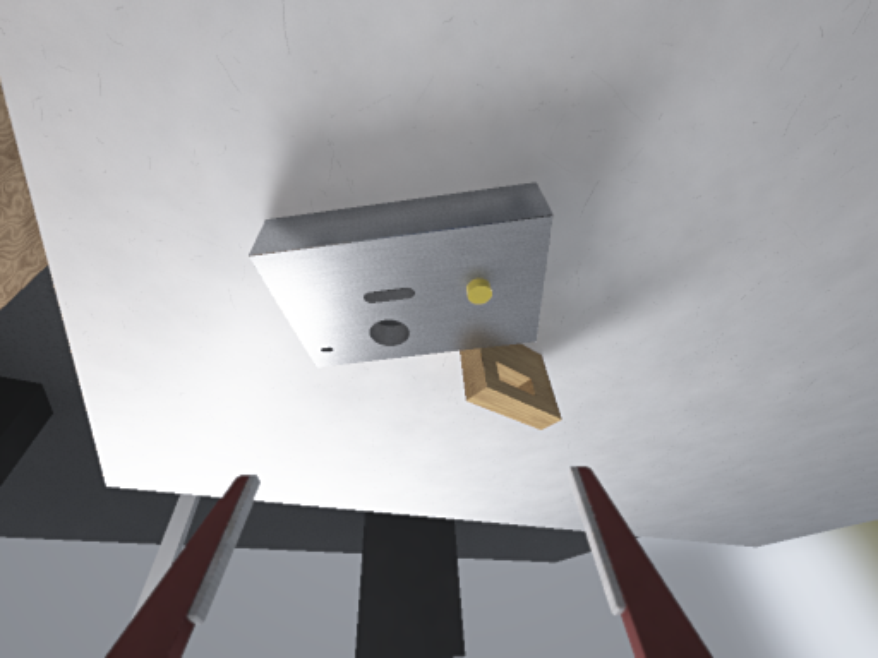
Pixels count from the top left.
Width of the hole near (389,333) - 1.2 inches
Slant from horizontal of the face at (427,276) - 0 deg
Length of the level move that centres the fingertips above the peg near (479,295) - 2.5 inches
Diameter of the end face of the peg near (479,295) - 0.7 inches
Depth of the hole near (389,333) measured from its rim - 0.8 inches
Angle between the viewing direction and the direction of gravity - 48 deg
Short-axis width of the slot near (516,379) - 0.7 inches
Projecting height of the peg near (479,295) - 0.3 inches
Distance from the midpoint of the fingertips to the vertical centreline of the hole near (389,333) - 3.6 inches
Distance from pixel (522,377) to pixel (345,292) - 7.0 inches
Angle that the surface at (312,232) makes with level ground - 90 deg
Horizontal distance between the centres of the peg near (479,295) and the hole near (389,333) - 3.1 inches
